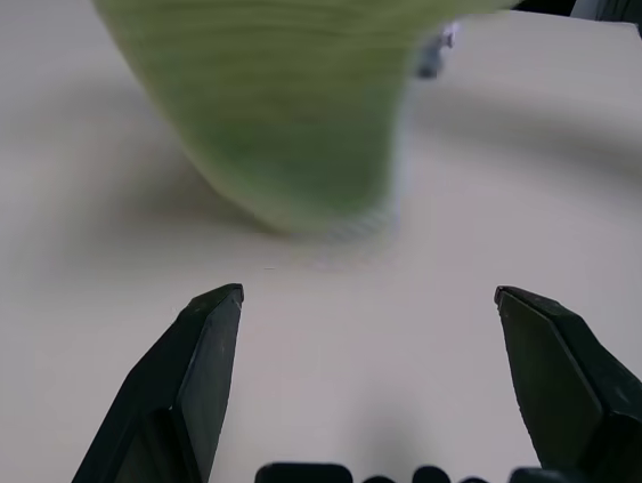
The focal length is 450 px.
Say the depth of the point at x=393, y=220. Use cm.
Close to 28.7 cm.

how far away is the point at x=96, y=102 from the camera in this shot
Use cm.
Looks like 40.7 cm.

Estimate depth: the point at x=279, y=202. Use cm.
Looks like 27.7 cm.

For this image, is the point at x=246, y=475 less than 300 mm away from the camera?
yes

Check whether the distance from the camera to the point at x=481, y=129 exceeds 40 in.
no

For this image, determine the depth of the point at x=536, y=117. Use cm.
About 41.7 cm.

